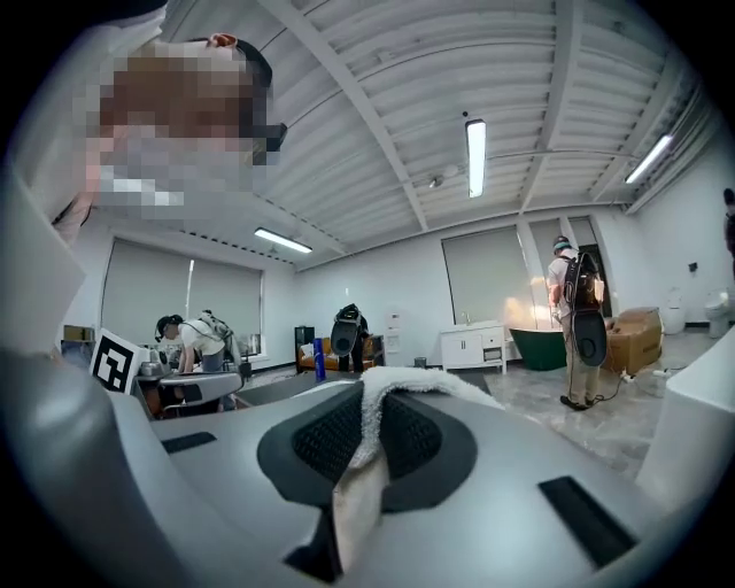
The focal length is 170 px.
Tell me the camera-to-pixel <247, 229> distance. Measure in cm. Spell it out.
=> Two hundred ninety-five centimetres
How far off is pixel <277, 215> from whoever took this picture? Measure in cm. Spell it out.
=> Two hundred fifty-three centimetres
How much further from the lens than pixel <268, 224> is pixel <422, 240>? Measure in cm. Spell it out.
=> Seventy centimetres
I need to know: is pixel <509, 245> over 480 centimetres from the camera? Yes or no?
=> No
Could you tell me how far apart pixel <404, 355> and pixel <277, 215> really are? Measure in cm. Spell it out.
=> Three hundred sixty-four centimetres
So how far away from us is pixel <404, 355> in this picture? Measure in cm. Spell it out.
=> Three hundred fifty-nine centimetres
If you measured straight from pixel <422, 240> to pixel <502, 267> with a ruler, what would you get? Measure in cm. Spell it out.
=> One hundred seventy-six centimetres
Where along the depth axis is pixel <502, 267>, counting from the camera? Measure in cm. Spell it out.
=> Two hundred ninety-one centimetres
